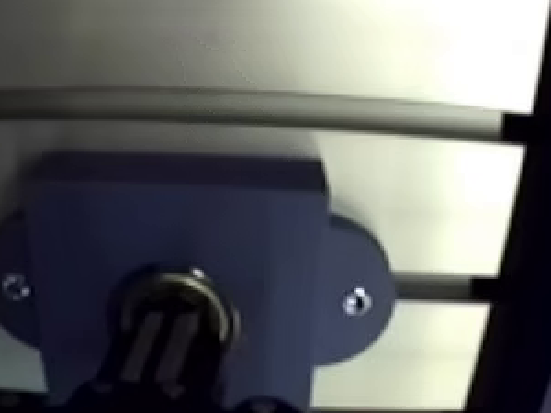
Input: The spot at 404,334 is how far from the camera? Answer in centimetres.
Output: 20.8 cm
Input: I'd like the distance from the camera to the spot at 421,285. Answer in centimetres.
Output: 20.7 cm
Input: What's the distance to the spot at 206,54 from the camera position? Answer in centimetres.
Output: 17.6 cm
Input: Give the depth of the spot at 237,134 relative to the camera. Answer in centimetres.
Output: 18.5 cm
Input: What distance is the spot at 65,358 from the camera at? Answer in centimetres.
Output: 18.1 cm
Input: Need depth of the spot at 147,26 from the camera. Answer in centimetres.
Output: 17.3 cm
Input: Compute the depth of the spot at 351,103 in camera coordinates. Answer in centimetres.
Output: 18.7 cm
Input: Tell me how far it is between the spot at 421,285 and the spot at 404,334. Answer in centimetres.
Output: 1.6 cm
